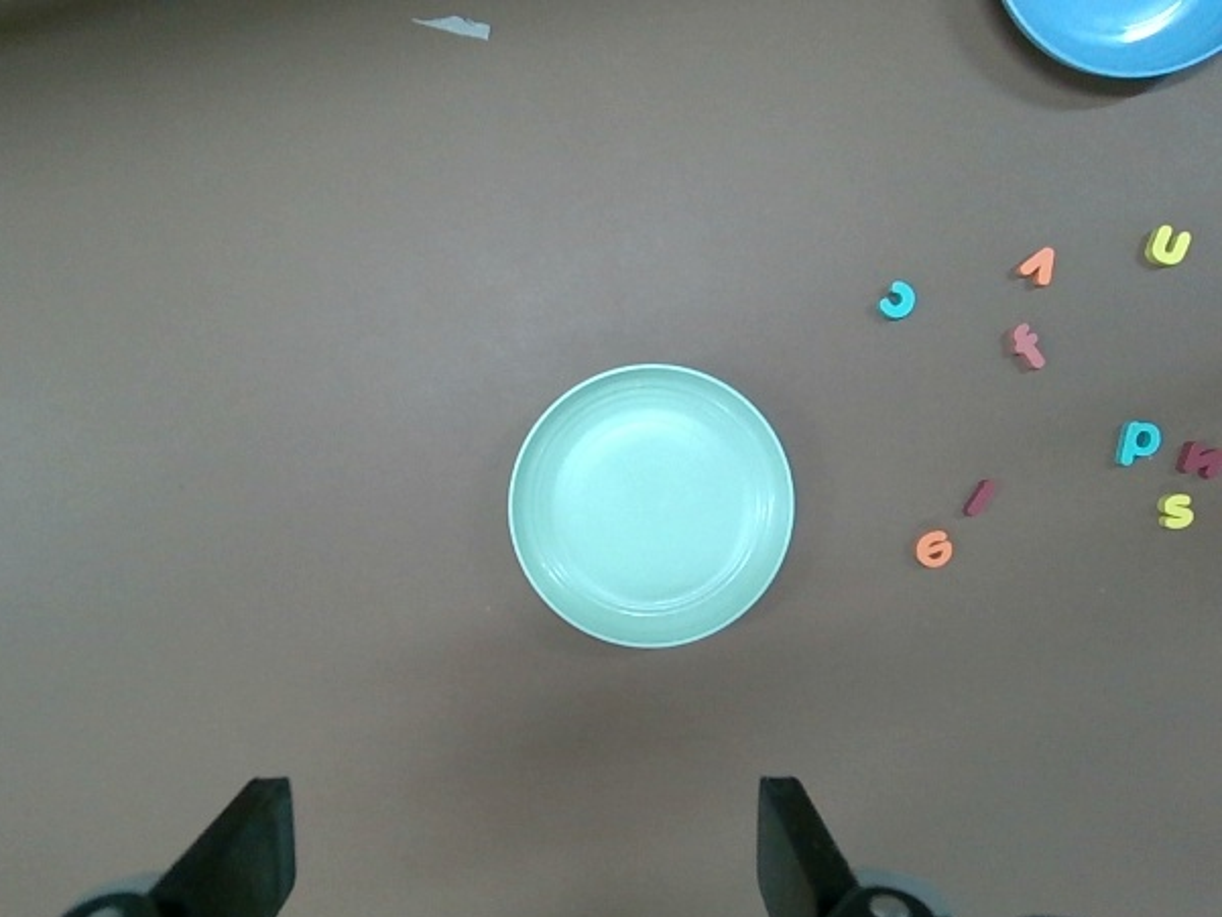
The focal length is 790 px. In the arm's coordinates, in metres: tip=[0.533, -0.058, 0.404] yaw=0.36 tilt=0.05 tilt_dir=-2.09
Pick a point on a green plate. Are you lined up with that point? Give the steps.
Green plate: pixel (649, 493)
Spot straight below the gripper: (585, 516)
Gap right in the picture ≈ 0.046 m
Gap up in the picture ≈ 0.016 m
Picture right, in the arm's axes = (cos(yaw), sin(yaw)) = (cos(0.36), sin(0.36)) = (0.936, 0.352)
Picture up, in the arm's axes = (-sin(yaw), cos(yaw)) = (-0.352, 0.936)
Move = gap right × picture right + gap up × picture up = 0.046 × (0.936, 0.352) + 0.016 × (-0.352, 0.936) = (0.037, 0.031) m
Target = tip + move = (0.533, -0.058) + (0.037, 0.031) = (0.570, -0.027) m
Distance to move = √(0.037² + 0.031²) = 0.048 m
Lined up (within 0.02 m)? 0.048 ≥ 0.02, so no
